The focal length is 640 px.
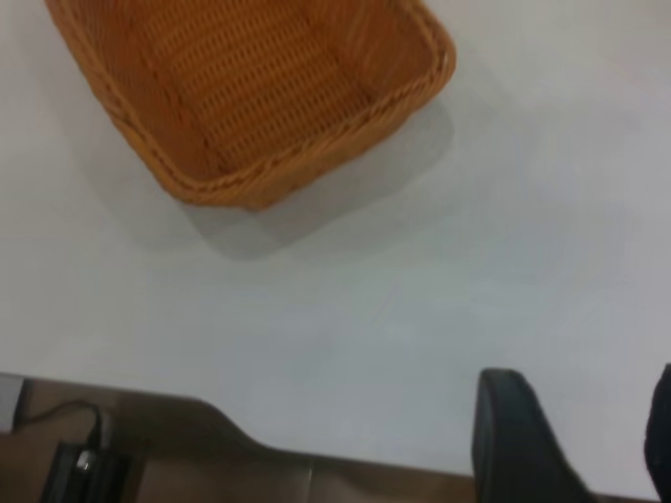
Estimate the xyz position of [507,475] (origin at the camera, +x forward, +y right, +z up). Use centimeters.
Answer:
(8.8, 2.4, -3.0)

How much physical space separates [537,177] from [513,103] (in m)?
0.063

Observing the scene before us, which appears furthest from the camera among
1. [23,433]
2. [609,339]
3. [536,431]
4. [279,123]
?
[23,433]

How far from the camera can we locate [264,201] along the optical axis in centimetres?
43.7

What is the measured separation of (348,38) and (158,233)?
7.92 inches

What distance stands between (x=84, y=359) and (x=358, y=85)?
274 millimetres

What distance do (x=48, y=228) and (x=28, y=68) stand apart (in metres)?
0.146

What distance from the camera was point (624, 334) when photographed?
0.405 metres

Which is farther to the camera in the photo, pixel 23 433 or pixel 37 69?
pixel 23 433

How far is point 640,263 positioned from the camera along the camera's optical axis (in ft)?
1.378

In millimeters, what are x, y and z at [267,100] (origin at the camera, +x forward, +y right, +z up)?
(478, -47, 117)

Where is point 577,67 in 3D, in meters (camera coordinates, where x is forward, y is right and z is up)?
(0.477, 0.183, 0.141)

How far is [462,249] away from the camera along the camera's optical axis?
43.3 centimetres

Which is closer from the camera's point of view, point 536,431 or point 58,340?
point 536,431

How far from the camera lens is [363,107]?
0.469 m

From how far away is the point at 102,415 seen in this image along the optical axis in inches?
48.39

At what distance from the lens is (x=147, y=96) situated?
18.09 inches

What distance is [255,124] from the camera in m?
0.470

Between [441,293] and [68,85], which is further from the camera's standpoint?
[68,85]

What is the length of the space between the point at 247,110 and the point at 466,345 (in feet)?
0.762

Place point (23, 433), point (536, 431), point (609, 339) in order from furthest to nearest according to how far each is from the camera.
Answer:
point (23, 433) → point (609, 339) → point (536, 431)

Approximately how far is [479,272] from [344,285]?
0.091 meters

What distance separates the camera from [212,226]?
17.90 inches
